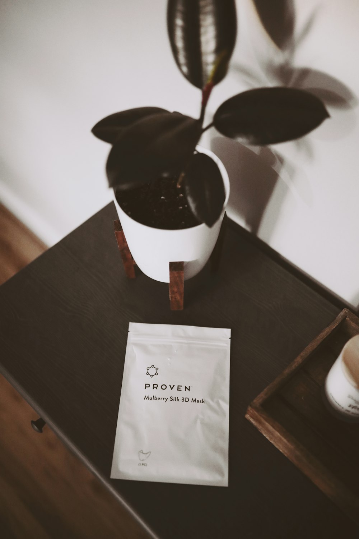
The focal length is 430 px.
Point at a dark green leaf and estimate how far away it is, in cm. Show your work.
Position in the image: (269, 115)
Opposite edges: (213, 120), (326, 110)
Size in the image = sqrt((326 - 213)^2 + (120 - 110)^2) = 113 px
Physical size ≈ 11.9 cm
Depth = focal length * physical size / size in the image = 430 * 11.9 / 113 = 45.3 cm
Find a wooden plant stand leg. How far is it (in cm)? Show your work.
Position in the image: (218, 247)
Opposite edges: (212, 272), (226, 213)
Size in the image = sqrt((226 - 212)^2 + (272 - 213)^2) = 61 px
Physical size ≈ 9.4 cm
Depth = focal length * physical size / size in the image = 430 * 9.4 / 61 = 66.3 cm
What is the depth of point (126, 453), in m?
0.567
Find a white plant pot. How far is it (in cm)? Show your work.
Position in the image: (173, 241)
Opposite edges: (136, 263), (228, 196)
Size in the image = sqrt((228 - 136)^2 + (263 - 196)^2) = 114 px
Physical size ≈ 14.9 cm
Depth = focal length * physical size / size in the image = 430 * 14.9 / 114 = 56.2 cm
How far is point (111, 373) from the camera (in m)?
0.621
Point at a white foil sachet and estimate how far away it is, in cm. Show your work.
Position in the image: (174, 406)
Opposite edges: (171, 482), (180, 325)
Size in the image = sqrt((180 - 171)^2 + (482 - 325)^2) = 157 px
Physical size ≈ 21.7 cm
Depth = focal length * physical size / size in the image = 430 * 21.7 / 157 = 59.4 cm
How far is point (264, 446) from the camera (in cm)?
57.6
